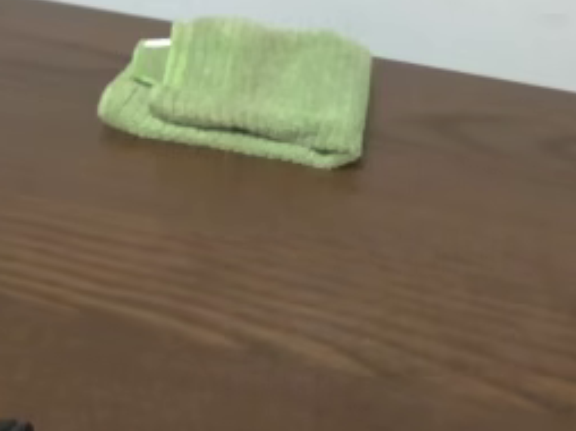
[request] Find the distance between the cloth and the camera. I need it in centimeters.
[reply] 48.2 centimetres, roughly.
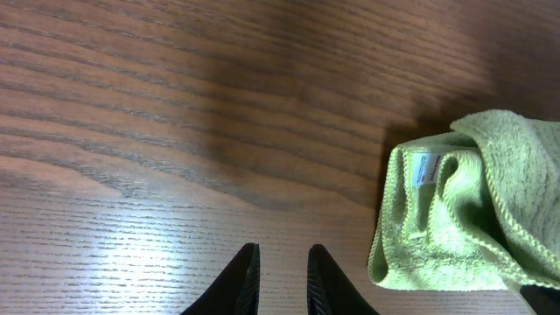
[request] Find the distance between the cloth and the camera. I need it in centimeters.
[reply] 16.9 centimetres, roughly.
